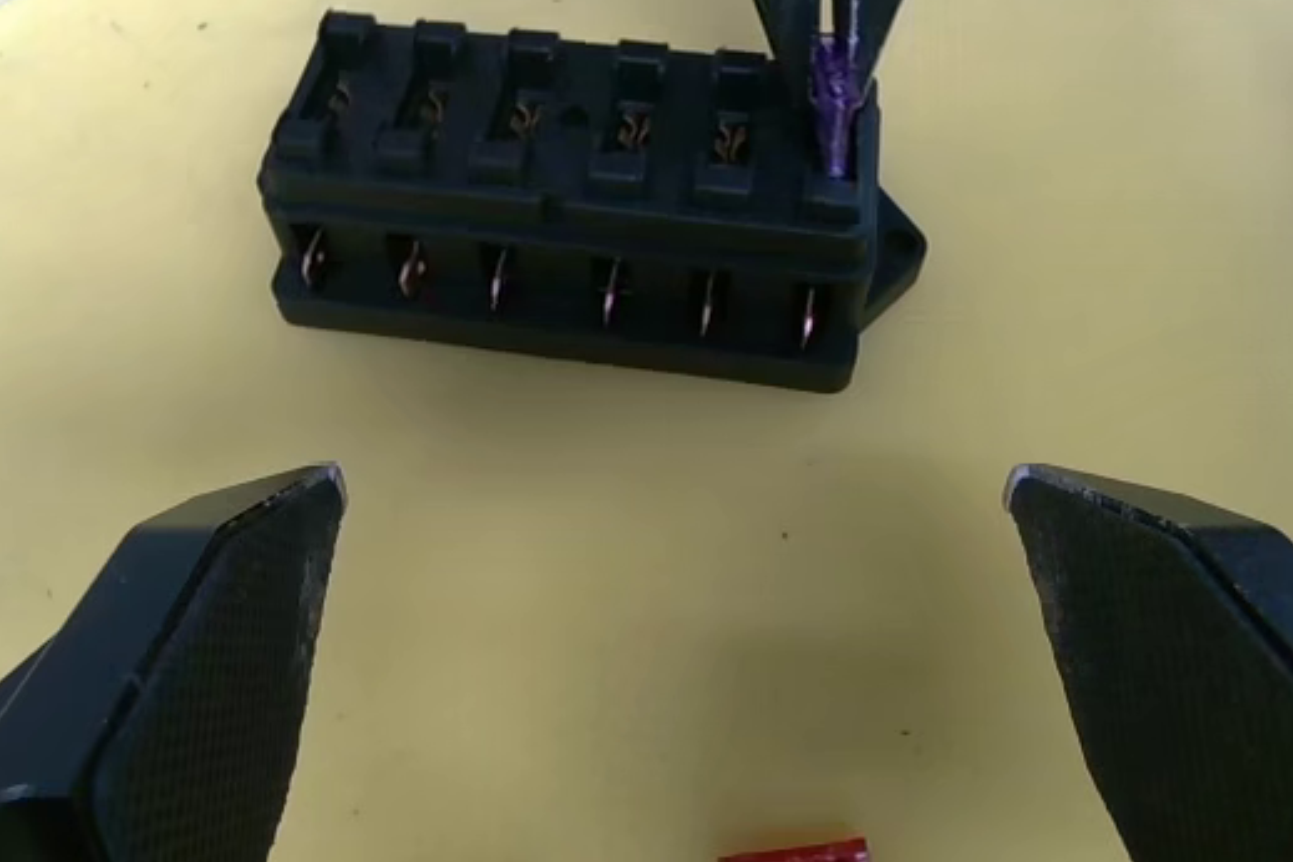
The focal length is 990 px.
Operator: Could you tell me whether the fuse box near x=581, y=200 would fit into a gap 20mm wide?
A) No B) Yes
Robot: A)
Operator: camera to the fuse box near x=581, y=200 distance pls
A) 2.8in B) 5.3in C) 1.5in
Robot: B)
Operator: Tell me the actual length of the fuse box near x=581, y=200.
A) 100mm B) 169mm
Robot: A)
